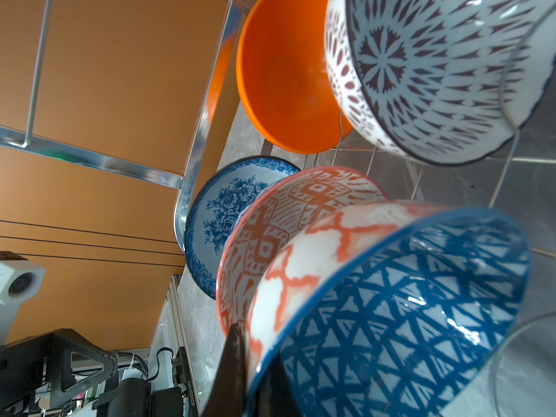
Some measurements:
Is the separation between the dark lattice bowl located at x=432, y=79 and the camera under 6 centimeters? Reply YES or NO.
NO
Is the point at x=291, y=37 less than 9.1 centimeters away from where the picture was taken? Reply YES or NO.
NO
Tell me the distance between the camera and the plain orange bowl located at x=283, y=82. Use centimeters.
19.5 centimeters
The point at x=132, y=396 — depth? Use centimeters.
37.9 centimeters
